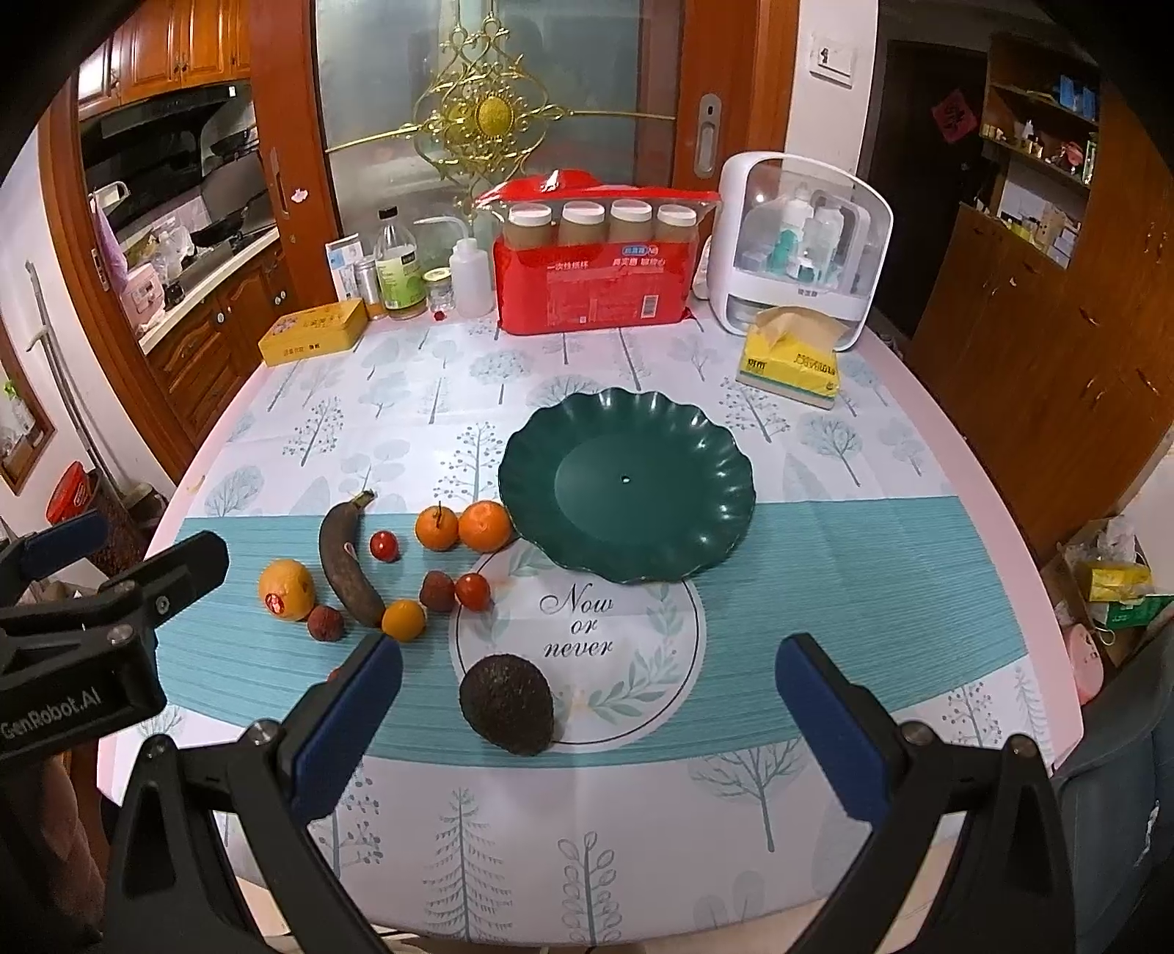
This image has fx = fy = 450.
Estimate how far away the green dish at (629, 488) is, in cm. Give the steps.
Physical size ≈ 24.1 cm
Opposite edges: (505, 450), (749, 519)
Apparent size = √((749 − 505)² + (519 − 450)²) = 254 px
Depth = focal length × physical size / apparent size = 450 × 24.1 / 254 = 42.7 cm
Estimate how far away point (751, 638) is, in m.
0.340
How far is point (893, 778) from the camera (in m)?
0.056
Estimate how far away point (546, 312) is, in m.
0.592
